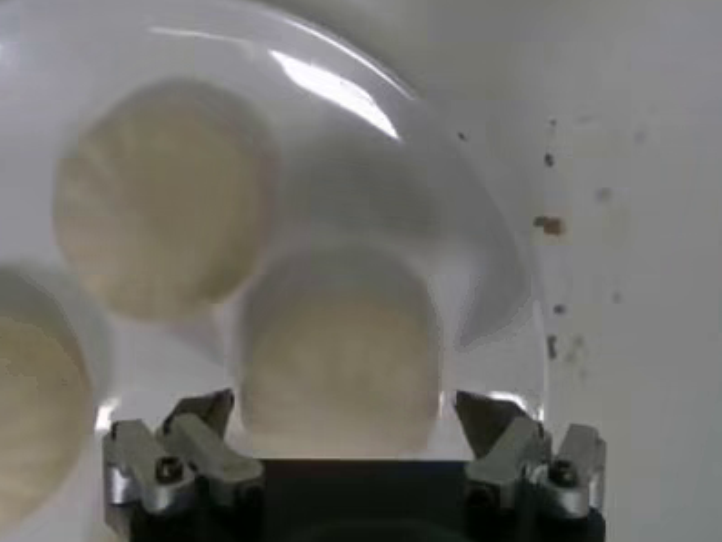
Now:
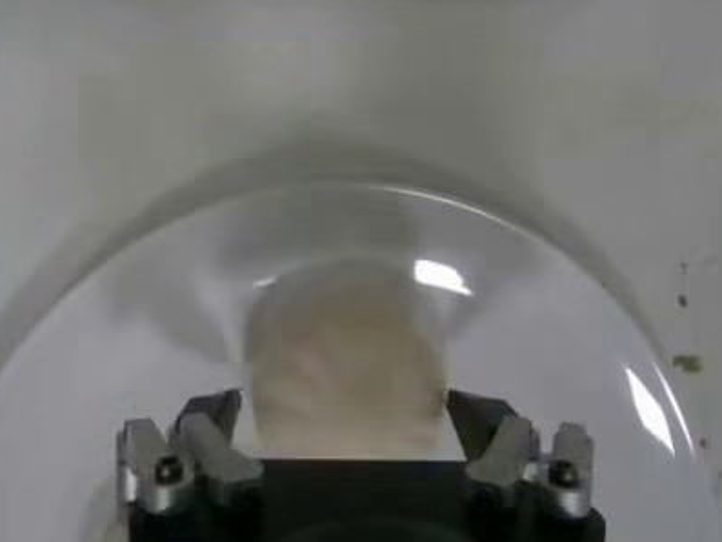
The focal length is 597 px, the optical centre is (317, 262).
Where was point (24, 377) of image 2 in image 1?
out of view
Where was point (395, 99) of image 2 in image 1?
out of view
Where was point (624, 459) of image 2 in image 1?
[472, 318]
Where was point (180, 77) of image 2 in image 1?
out of view
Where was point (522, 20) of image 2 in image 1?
out of view
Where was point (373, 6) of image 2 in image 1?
out of view
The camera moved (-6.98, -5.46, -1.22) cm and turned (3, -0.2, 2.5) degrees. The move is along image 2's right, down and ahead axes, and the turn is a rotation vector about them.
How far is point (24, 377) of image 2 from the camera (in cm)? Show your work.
In image 1: out of view, so can't triangulate
Depth ~ 23.4 cm
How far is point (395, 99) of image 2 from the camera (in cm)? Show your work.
In image 1: out of view, so can't triangulate
Depth ~ 26.5 cm
